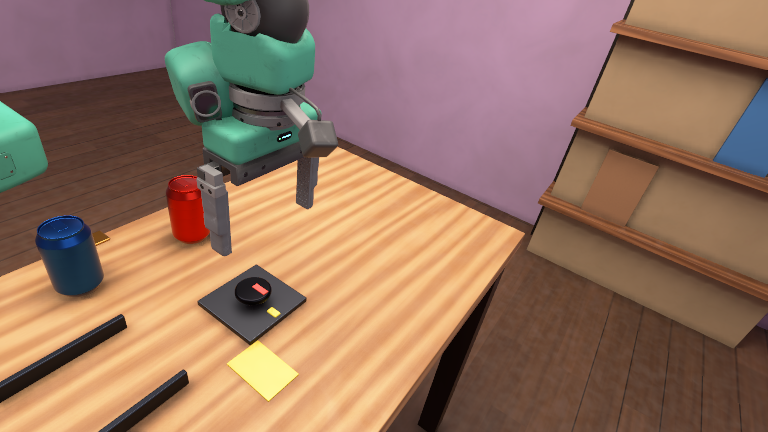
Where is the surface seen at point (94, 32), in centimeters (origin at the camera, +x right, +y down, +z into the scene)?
(-213.3, -135.2, 315.4)

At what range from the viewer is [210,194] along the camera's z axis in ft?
1.25

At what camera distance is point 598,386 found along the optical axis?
162.1 centimetres

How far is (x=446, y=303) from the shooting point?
0.76 meters

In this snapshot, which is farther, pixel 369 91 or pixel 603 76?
pixel 369 91

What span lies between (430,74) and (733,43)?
1.38 metres

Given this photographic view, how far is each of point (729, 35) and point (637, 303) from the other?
119.1cm

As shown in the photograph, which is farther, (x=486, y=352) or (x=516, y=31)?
(x=516, y=31)

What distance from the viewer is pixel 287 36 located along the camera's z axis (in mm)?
343

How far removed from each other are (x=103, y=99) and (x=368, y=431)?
3327mm

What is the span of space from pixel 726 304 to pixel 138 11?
13.782 feet

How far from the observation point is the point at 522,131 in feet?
7.58

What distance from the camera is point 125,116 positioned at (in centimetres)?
284.8

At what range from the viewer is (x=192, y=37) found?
3535mm

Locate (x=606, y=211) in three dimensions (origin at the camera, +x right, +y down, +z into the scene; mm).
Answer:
(1012, -20, 1947)

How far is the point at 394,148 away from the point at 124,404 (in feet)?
7.99

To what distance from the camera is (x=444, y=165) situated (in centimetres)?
267.1

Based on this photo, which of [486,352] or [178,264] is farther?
[486,352]

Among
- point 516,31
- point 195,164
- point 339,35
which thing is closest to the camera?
point 516,31

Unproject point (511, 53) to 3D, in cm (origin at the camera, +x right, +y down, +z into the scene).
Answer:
(64.9, -82.8, 218.1)

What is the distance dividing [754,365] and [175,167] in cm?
297.7

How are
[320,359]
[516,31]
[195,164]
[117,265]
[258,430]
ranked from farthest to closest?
1. [195,164]
2. [516,31]
3. [117,265]
4. [320,359]
5. [258,430]

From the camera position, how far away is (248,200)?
924mm
